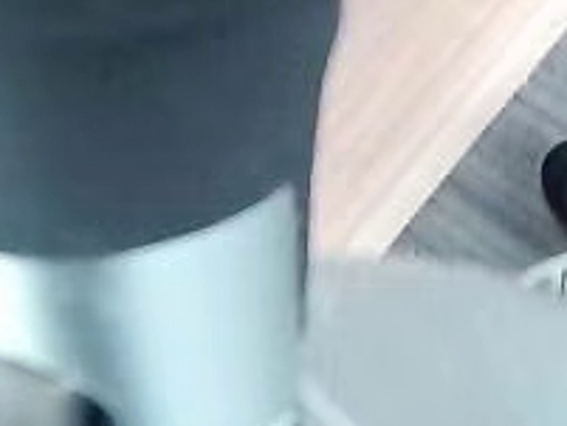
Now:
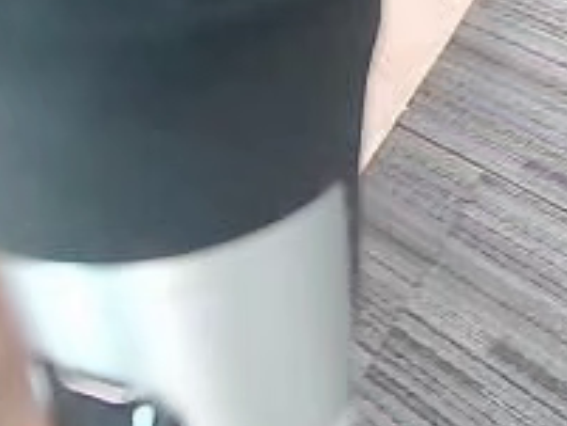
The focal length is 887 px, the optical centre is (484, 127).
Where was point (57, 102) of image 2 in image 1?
on the gripper
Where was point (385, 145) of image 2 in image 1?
[500, 117]
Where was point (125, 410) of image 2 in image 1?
on the gripper
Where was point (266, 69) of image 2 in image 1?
on the gripper
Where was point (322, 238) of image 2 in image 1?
on the gripper
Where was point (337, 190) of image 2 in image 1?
on the gripper
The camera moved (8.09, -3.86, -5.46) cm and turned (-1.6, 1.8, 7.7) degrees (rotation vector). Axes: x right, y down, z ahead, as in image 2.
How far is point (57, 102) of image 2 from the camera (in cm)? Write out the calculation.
Same point in image 1: it moves with the camera, so can't triangulate
Depth by eye: about 5.9 cm
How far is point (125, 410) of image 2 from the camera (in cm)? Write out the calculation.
Same point in image 1: it moves with the camera, so can't triangulate
Depth by eye: about 7.2 cm
